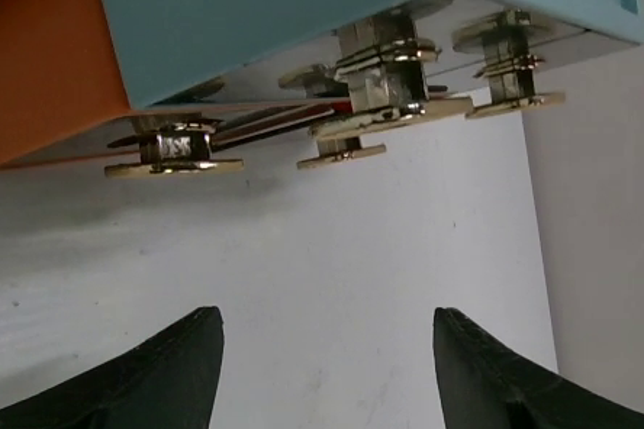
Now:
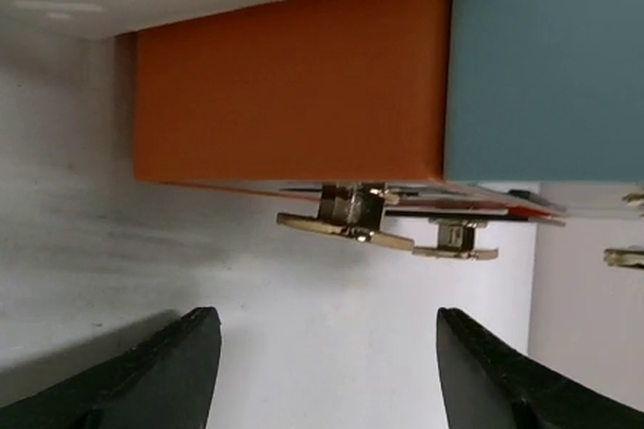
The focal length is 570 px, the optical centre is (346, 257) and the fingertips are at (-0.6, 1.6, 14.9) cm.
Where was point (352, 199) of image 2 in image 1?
[160, 140]
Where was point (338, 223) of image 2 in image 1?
[151, 163]
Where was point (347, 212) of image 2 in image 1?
[158, 151]
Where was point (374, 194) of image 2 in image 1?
[184, 130]
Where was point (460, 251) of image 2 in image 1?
[338, 154]
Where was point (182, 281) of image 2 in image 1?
[68, 243]
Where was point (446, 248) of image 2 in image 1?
[326, 155]
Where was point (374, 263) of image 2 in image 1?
[291, 184]
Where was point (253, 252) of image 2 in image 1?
[138, 205]
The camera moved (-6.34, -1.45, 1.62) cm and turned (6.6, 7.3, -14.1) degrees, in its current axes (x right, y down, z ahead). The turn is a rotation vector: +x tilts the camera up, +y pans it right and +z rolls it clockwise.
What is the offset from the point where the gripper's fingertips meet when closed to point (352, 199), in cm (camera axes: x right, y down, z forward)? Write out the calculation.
In image 1: (160, 140)
Lens distortion: small
Corrected for the turn = (160, 140) rotated by (-6.6, -7.3, 14.1) degrees = (109, 151)
Disparity in x = 109 - 352 = -243 px
Pixels from centre = 109 - 346 = -237 px
Depth = (focal length * move right - pixels from centre * move ahead) / disparity = (570 * (-6.34) - (-237) * 1.62) / (-243) = (-3613.8 - (-383.94)) / (-243) = -3229.86 / (-243) = 13.3 cm
Right of the camera = (x - centre x) * depth / focal length = (352 - 346) * 13.3 / 570 = 0.1 cm
Down from the camera = (y - centre y) * depth / focal length = (199 - 257) * 13.3 / 570 = -1.4 cm
Offset = (right, down, depth) - fingertips = (0.1, -1.4, 13.3) - (-0.6, 1.6, 14.9) = (0.7, -3.0, -1.6) cm
Would closing now pinch that exact spot? no
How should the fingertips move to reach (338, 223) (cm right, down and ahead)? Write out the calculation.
In image 1: (151, 163)
Lens distortion: small
Corrected for the turn = (151, 163) rotated by (-6.6, -7.3, 14.1) degrees = (93, 171)
Disparity in x = 93 - 338 = -245 px
Pixels from centre = 93 - 346 = -253 px
Depth = (focal length * move right - pixels from centre * move ahead) / disparity = (570 * (-6.34) - (-253) * 1.62) / (-245) = (-3613.8 - (-409.86)) / (-245) = -3203.94 / (-245) = 13.1 cm
Right of the camera = (x - centre x) * depth / focal length = (338 - 346) * 13.1 / 570 = -0.2 cm
Down from the camera = (y - centre y) * depth / focal length = (223 - 257) * 13.1 / 570 = -0.8 cm
Offset = (right, down, depth) - fingertips = (-0.2, -0.8, 13.1) - (-0.6, 1.6, 14.9) = (0.4, -2.4, -1.8) cm
Would closing now pinch that exact spot? no
